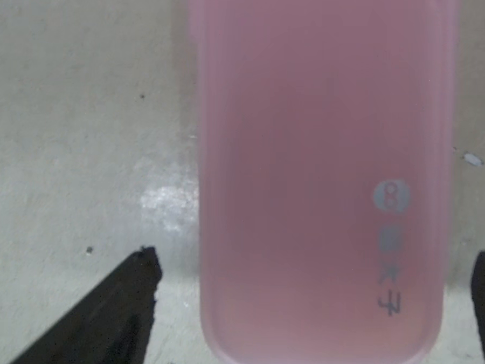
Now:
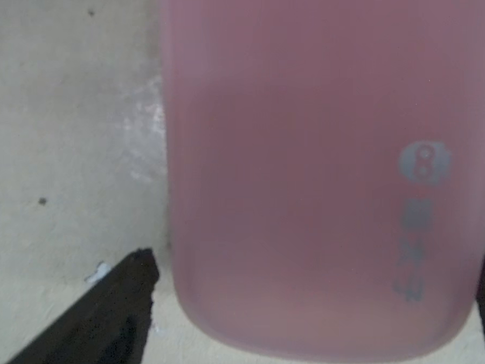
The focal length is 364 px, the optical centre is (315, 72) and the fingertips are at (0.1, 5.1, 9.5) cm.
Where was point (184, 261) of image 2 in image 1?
[209, 295]
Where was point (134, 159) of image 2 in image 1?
[167, 209]
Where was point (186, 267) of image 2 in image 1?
[211, 300]
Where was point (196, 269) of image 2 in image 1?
[215, 299]
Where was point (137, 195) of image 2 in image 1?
[167, 241]
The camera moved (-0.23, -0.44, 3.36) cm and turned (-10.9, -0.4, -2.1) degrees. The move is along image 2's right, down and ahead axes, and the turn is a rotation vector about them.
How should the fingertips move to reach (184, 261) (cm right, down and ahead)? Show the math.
In image 1: (209, 295)
Lens distortion: small
Corrected for the turn = (209, 295) rotated by (10.9, 0.4, 2.1) degrees = (215, 205)
Parallax in y = 205 - 261 = -56 px
Pixels from centre = 205 - 72 = 133 px
Depth = (focal length * move down - pixels from centre * move ahead) / parallax = (364 * (-0.44) - 133 * 3.36) / (-56) = (-160.16 - 446.88) / (-56) = -607.04 / (-56) = 10.8 cm
Right of the camera: about -3.9 cm
Down from the camera: about 5.3 cm
Offset = (right, down, depth) - fingertips = (-3.9, 5.3, 10.8) - (0.1, 5.1, 9.5) = (-4.0, 0.2, 1.3) cm
Between the fingers? maybe
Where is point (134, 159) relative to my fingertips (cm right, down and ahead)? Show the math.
In image 1: (167, 209)
Lens distortion: small
Corrected for the turn = (167, 209) rotated by (10.9, 0.4, 2.1) degrees = (174, 129)
Parallax in x = 174 - 134 = 40 px
Pixels from centre = 174 - 315 = -141 px
Depth = (focal length * move right - pixels from centre * move ahead) / parallax = (364 * (-0.23) - (-141) * 3.36) / 40 = (-83.72 - (-473.76)) / 40 = 390.04 / 40 = 9.8 cm
Right of the camera = (x - centre x) * depth / focal length = (134 - 315) * 9.8 / 364 = -4.9 cm
Down from the camera = (y - centre y) * depth / focal length = (159 - 72) * 9.8 / 364 = 2.3 cm
Offset = (right, down, depth) - fingertips = (-4.9, 2.3, 9.8) - (0.1, 5.1, 9.5) = (-5.0, -2.8, 0.3) cm
Between the fingers? no
